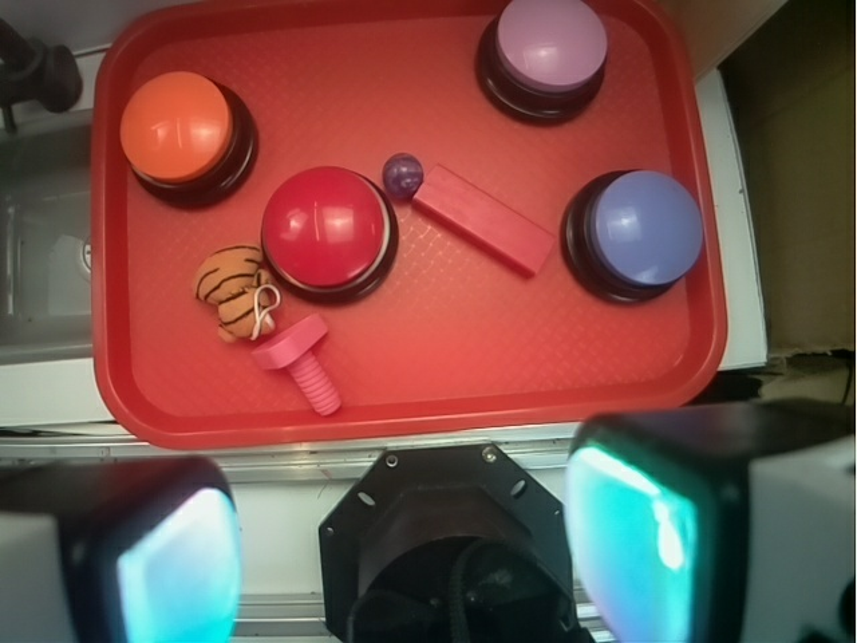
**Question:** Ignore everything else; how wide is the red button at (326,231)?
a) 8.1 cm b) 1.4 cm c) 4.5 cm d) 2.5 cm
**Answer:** a)

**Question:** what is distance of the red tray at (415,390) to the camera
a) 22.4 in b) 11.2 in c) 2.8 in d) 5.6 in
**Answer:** b)

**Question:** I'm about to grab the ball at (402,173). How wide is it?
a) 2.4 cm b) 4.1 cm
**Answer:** a)

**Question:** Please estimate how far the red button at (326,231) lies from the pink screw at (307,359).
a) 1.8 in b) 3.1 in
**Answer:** b)

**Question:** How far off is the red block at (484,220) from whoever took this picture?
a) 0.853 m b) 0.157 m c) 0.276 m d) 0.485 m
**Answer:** c)

